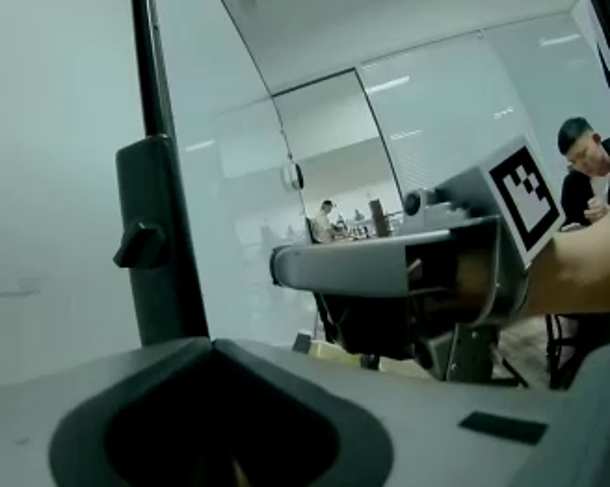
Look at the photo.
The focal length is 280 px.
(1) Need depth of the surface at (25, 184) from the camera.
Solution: Its depth is about 357 millimeters.
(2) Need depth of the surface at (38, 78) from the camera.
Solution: Its depth is about 383 millimeters.
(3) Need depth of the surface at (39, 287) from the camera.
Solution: Its depth is about 375 millimeters.
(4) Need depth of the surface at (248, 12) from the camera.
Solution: Its depth is about 2070 millimeters.
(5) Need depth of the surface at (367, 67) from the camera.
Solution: Its depth is about 2092 millimeters.
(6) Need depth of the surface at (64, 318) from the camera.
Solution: Its depth is about 420 millimeters.
